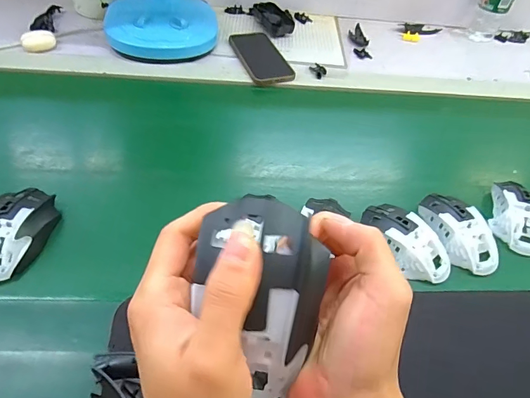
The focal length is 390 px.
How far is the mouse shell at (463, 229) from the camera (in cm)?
47.5
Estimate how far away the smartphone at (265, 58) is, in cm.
72.3
